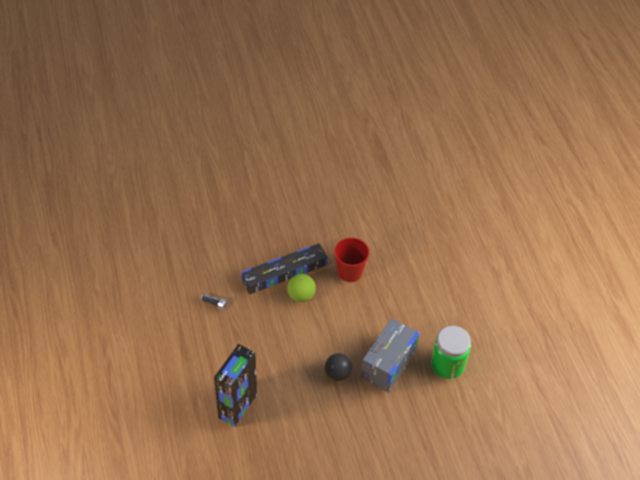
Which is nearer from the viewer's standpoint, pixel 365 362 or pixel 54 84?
pixel 365 362

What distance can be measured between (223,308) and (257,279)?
9.6 cm

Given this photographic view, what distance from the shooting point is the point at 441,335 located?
7.031 ft

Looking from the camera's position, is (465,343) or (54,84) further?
(54,84)

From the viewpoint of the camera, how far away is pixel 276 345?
223.9 centimetres

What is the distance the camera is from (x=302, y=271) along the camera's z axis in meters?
2.338

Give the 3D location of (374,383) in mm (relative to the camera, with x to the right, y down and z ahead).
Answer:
(112, 294, 2183)

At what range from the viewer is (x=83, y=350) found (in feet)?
7.279

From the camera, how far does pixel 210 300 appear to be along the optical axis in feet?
7.479

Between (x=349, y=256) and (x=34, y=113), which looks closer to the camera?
(x=349, y=256)

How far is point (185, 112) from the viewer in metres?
2.630

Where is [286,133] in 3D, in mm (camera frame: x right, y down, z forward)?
(-82, -260, 2598)

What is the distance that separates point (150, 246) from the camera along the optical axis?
2.383 m

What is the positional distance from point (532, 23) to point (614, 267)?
0.806 meters

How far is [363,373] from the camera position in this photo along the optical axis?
7.146 ft

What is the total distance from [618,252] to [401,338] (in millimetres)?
589

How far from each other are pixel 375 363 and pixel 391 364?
0.105 ft
